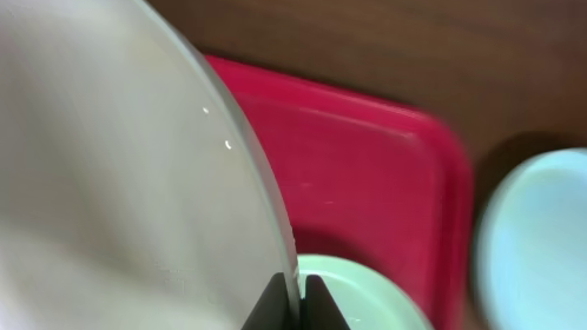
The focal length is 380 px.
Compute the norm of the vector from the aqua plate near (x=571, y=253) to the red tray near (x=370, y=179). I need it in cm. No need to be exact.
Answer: 18
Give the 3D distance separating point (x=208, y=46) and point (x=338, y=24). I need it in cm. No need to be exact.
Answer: 10
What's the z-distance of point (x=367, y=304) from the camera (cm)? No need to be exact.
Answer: 26
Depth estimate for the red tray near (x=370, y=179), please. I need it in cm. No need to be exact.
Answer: 28
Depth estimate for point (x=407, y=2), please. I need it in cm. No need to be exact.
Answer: 31
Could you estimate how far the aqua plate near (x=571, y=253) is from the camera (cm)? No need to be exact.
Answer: 30
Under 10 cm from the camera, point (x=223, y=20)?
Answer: No
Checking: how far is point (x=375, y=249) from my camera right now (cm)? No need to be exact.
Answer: 27
